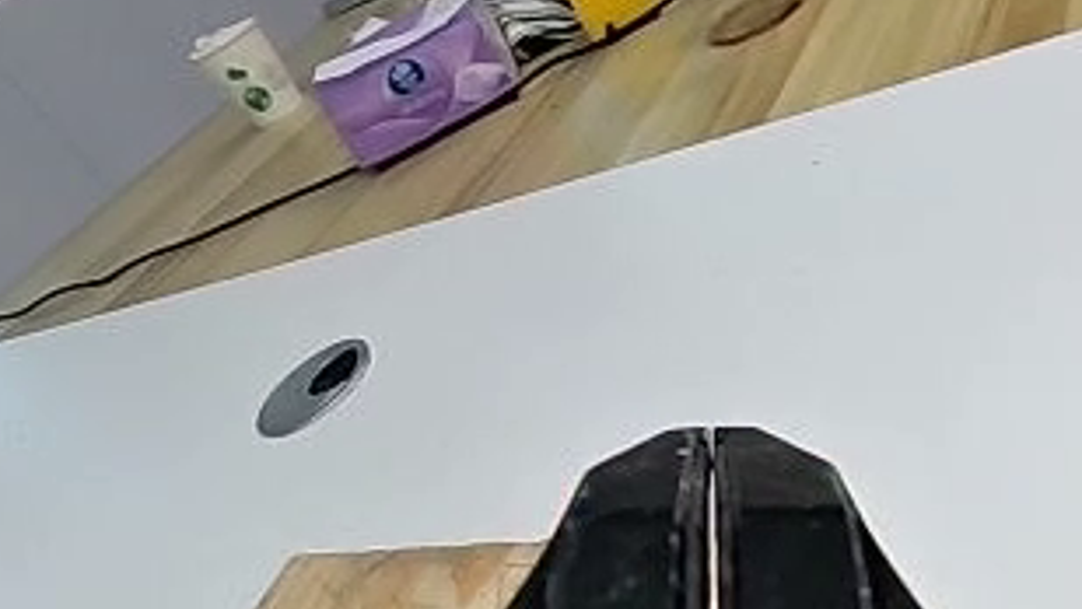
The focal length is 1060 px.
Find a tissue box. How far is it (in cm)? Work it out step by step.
Location: (418, 75)
Edges: (331, 118), (498, 29)
Apparent size = √((498 - 331)² + (118 - 29)²) = 189 px
True size ≈ 12.8 cm
Distance from the camera = focal length × true size / apparent size = 1060 × 12.8 / 189 = 71.8 cm
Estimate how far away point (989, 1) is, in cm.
49.9
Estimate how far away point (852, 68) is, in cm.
52.2
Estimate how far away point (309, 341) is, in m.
0.547
